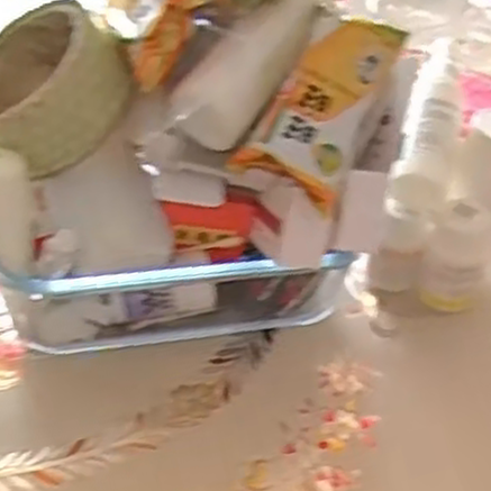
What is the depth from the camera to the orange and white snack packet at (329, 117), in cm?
41.2
